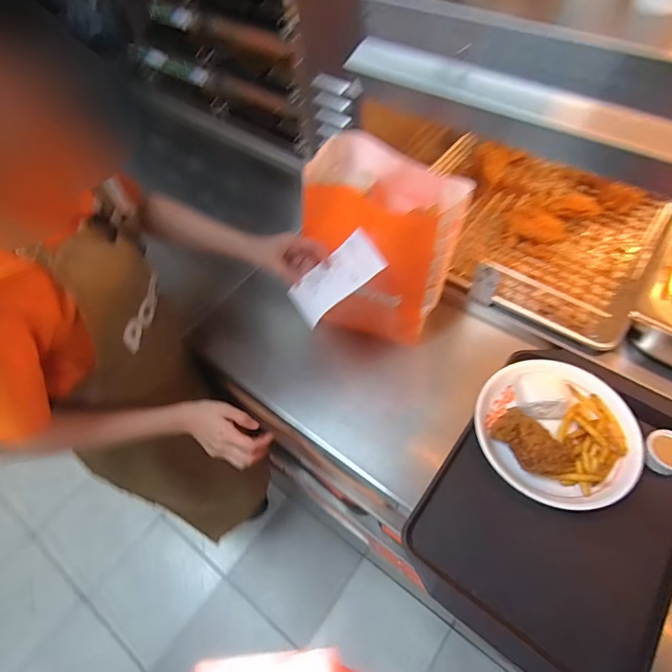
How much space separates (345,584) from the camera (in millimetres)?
1255

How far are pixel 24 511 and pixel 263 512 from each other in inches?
29.24

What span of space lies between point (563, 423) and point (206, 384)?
604mm

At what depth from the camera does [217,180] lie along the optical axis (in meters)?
1.23

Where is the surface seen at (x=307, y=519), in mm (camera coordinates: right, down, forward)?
(-89, 566, 1345)

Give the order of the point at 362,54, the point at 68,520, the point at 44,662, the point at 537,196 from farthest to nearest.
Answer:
the point at 68,520 → the point at 44,662 → the point at 537,196 → the point at 362,54

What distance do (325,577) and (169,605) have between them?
46.2 centimetres

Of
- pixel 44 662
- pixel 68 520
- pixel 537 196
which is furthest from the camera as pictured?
pixel 68 520

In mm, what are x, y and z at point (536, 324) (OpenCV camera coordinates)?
(328, -18, 717)

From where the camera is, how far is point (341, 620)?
3.994 ft

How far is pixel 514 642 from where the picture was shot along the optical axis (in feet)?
1.62

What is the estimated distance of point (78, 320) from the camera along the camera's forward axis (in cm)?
51.3

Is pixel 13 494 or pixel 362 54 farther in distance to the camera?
pixel 13 494

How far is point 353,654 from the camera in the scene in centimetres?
117.3

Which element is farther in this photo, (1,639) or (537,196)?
(1,639)

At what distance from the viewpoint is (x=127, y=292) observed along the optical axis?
1.854ft

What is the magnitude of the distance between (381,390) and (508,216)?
40.7 cm

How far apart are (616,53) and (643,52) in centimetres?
2.2

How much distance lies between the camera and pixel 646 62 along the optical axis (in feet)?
1.30

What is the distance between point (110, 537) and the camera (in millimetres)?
1361

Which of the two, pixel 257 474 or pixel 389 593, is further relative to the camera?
pixel 389 593

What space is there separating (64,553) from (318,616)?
0.79 m

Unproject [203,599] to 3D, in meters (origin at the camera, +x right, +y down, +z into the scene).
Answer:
(-0.387, 0.770, 1.278)
